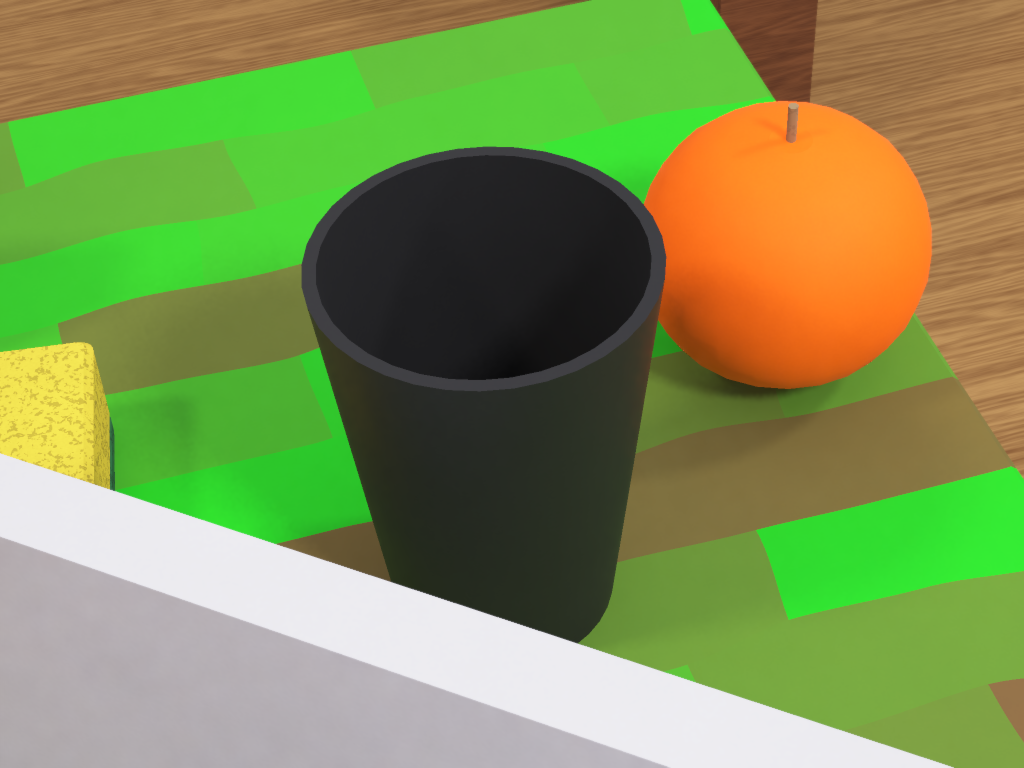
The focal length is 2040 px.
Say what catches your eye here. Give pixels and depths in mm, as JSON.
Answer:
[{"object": "cup", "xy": [487, 306], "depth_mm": 465}]

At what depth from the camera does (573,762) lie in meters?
0.256

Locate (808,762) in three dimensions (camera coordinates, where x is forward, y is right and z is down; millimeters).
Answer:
(247, 36, 46)

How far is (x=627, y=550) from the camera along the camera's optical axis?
19.41 inches

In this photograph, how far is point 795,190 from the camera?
484 millimetres

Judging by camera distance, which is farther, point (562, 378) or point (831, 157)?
point (831, 157)

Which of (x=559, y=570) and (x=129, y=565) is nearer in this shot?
(x=129, y=565)

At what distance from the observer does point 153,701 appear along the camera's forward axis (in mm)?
292

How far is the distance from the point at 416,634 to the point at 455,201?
19.7 cm

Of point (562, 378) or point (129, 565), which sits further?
point (562, 378)

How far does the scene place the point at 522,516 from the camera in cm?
42.3

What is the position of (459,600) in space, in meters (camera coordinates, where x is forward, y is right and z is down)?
(0.450, -0.012, 0.048)

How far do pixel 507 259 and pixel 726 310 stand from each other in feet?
0.208

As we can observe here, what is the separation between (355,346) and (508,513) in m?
0.051

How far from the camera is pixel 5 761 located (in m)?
0.326

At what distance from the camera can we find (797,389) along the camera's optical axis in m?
0.529

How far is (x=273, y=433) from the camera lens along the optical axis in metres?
0.525

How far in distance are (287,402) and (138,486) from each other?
0.045m
